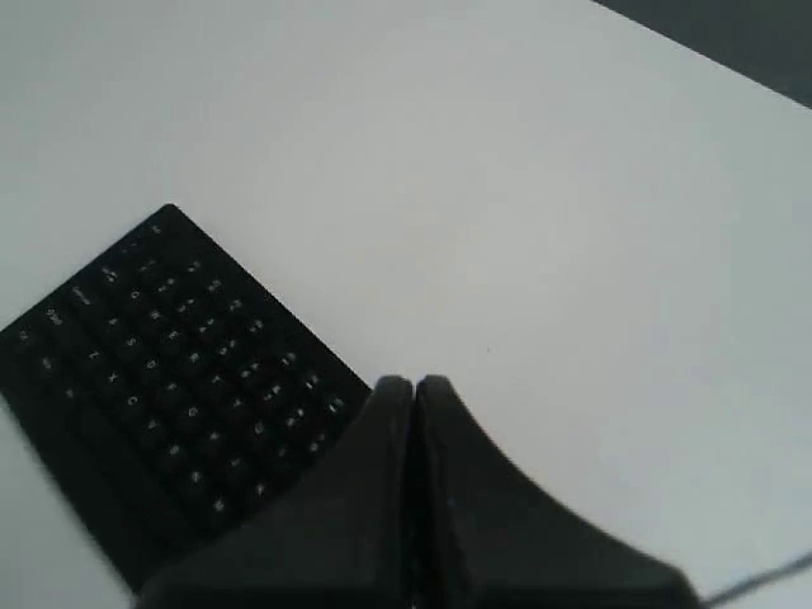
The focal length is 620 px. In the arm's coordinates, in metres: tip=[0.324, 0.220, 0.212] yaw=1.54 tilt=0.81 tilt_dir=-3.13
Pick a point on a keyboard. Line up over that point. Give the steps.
Keyboard: at (170, 393)
Spot straight below the gripper: (415, 534)
Gap right in the picture ≈ -0.132 m
Gap up in the picture ≈ 0.068 m
Picture right, in the arm's axes = (cos(yaw), sin(yaw)) = (cos(1.54), sin(1.54)) = (0.031, 1.000)
Picture up, in the arm's axes = (-sin(yaw), cos(yaw)) = (-1.000, 0.031)
Move = gap right × picture right + gap up × picture up = -0.132 × (0.031, 1.000) + 0.068 × (-1.000, 0.031) = (-0.072, -0.130) m
Target = tip + move = (0.324, 0.220) + (-0.072, -0.130) = (0.252, 0.090) m
Distance to move = √((-0.072)² + (-0.130)²) = 0.149 m
Lined up to begin with (within 0.02 m)? 0.149 ≥ 0.02, so no
